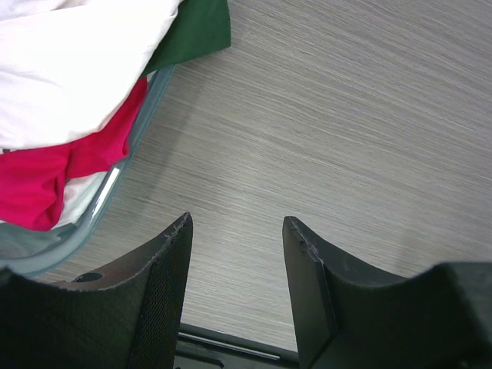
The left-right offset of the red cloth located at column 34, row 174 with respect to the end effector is 17 cm left.
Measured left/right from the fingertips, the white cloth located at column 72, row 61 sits 12 cm left.
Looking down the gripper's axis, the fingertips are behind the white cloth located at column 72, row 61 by 13 cm.
